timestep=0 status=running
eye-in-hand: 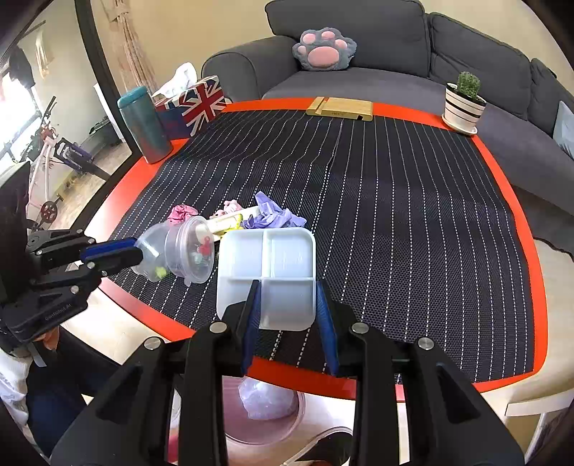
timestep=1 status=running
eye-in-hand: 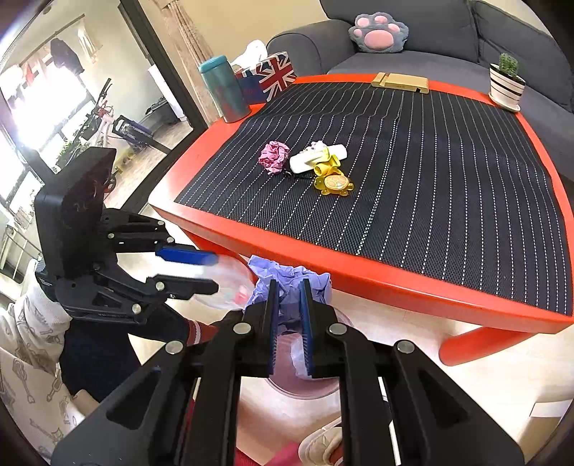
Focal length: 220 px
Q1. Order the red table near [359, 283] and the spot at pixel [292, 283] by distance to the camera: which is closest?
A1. spot at pixel [292, 283]

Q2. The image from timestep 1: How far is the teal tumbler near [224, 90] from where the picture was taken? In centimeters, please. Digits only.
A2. 38.7

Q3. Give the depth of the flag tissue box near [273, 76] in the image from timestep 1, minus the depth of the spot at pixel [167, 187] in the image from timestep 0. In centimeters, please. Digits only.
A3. 13.3

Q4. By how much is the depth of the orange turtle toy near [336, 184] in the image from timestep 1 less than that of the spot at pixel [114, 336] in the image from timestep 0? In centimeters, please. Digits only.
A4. 41.3

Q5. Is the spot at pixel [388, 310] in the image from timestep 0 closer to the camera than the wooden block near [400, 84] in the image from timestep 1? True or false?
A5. True.

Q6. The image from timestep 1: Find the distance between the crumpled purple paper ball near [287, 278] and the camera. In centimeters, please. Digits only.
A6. 13.3

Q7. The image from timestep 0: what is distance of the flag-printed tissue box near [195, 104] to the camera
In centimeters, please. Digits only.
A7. 39.0

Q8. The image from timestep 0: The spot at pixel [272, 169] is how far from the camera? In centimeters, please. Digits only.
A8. 28.2

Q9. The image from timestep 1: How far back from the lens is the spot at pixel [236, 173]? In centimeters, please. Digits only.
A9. 31.9

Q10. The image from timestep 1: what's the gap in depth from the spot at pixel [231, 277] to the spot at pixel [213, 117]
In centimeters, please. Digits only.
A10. 125.8

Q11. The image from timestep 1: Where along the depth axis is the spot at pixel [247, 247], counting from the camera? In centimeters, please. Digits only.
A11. 24.5

